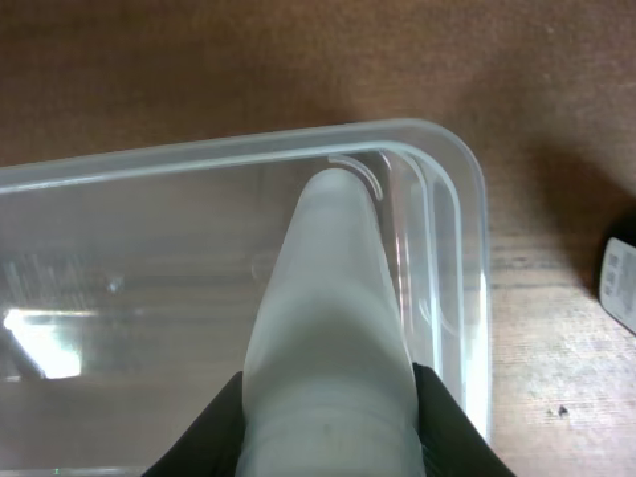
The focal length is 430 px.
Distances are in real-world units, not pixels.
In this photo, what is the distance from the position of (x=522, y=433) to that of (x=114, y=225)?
0.250 m

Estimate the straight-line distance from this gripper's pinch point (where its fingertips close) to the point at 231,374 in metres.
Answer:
0.160

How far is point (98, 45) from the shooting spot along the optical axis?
19.4cm

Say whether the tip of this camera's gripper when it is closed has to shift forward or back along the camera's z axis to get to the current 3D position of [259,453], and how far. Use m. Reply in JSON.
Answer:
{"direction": "back", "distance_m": 0.023}

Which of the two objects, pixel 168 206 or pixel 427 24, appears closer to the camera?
pixel 427 24

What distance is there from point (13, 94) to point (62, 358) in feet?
0.476

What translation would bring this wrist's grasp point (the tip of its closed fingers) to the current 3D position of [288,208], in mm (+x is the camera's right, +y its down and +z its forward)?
(-13, -49, 116)

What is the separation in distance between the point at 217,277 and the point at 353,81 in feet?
0.386

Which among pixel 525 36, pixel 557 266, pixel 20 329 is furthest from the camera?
pixel 20 329

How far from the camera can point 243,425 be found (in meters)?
0.076

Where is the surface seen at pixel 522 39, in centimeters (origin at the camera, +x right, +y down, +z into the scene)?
(8.8, -8.6, 18.4)

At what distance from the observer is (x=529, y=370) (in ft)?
0.753

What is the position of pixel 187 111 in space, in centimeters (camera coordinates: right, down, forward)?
(-6.1, -5.9, 20.0)

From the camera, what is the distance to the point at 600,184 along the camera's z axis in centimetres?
19.9

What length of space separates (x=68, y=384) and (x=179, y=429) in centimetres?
7.1

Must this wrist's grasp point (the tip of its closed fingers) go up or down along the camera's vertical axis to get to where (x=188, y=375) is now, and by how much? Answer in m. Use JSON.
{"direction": "down", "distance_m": 0.044}

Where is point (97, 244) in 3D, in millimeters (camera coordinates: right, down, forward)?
(-115, 3, 222)

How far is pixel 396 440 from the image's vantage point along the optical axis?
7.2cm

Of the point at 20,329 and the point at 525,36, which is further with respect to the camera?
the point at 20,329

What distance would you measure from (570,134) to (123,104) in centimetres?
20.6

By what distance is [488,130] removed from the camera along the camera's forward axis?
0.641ft

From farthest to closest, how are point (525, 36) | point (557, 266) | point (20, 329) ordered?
point (20, 329), point (557, 266), point (525, 36)

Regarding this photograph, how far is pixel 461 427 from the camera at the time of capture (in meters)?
0.068

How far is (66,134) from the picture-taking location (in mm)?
206

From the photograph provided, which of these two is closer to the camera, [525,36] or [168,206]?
[525,36]

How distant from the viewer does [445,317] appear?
219 mm

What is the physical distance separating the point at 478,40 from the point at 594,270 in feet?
0.407
